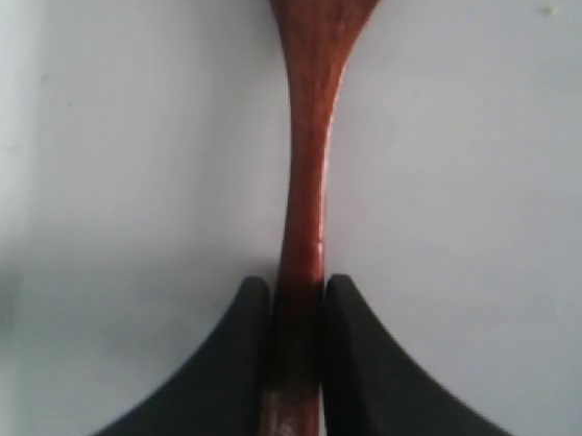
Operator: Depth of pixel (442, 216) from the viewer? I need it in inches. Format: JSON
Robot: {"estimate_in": 5.1}
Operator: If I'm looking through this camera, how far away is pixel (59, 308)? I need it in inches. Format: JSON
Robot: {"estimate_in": 5.5}
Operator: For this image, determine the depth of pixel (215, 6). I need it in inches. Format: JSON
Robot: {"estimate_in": 4.9}
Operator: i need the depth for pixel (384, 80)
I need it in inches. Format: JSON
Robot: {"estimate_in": 4.9}
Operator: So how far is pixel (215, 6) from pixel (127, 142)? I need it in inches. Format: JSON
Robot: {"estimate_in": 1.6}
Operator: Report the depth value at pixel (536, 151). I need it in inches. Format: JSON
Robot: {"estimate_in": 4.9}
